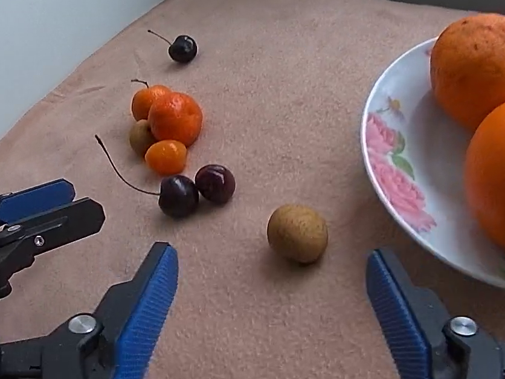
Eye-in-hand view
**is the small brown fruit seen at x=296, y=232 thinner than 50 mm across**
Yes.

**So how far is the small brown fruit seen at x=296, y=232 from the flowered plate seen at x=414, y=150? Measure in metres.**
About 0.08 m.

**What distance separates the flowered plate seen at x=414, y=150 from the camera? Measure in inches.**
About 7 in.

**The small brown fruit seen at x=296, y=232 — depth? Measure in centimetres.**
About 17 cm.

